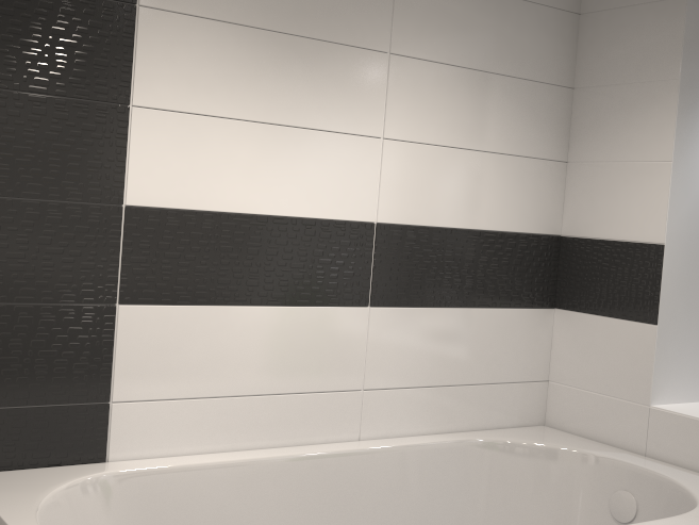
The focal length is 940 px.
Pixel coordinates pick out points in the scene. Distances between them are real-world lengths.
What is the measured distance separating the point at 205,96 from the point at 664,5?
167cm

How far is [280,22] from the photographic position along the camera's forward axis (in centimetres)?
286

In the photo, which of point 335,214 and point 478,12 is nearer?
point 335,214

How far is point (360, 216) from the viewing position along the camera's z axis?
3.10 metres

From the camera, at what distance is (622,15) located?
348cm

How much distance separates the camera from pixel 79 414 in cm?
258

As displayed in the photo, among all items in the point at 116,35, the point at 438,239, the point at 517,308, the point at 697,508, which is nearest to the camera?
the point at 116,35

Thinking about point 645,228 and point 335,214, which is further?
point 645,228

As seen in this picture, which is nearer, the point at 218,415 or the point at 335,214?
the point at 218,415

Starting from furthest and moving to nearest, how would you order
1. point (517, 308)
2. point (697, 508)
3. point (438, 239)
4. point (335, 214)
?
point (517, 308)
point (438, 239)
point (335, 214)
point (697, 508)

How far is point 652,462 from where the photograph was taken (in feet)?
10.7

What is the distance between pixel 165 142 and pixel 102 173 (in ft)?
0.69

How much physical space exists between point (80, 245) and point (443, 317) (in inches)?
53.6

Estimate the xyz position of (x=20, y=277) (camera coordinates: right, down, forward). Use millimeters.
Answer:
(-875, 40, 2452)

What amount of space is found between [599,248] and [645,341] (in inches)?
15.0

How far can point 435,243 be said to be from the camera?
3.30 metres

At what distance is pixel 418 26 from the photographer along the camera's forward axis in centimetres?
318

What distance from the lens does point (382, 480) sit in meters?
3.12

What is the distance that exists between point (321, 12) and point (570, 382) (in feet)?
5.50

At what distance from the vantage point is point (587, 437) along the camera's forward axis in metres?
3.55

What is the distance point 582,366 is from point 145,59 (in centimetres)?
198

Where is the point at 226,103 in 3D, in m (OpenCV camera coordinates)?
(-0.37, -0.47, 2.77)

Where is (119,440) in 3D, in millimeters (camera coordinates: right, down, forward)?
(-657, 509, 2664)
